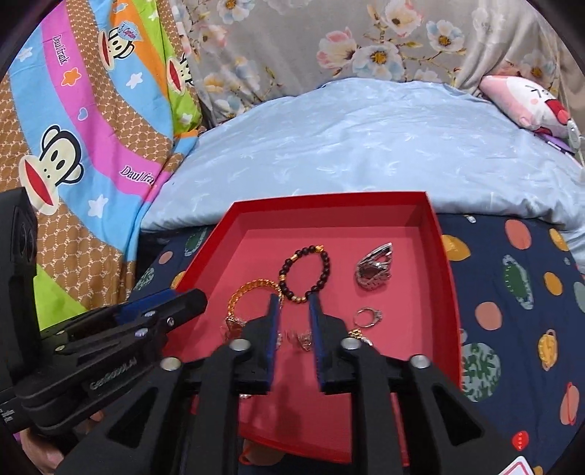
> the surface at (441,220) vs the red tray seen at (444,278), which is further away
surface at (441,220)
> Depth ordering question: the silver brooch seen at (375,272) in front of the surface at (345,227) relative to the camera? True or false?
True.
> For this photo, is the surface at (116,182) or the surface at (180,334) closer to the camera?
surface at (180,334)
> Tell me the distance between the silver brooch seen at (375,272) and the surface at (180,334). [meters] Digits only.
0.203
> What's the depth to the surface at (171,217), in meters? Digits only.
0.354
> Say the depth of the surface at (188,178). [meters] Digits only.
0.454
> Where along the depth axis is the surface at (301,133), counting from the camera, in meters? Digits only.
0.481
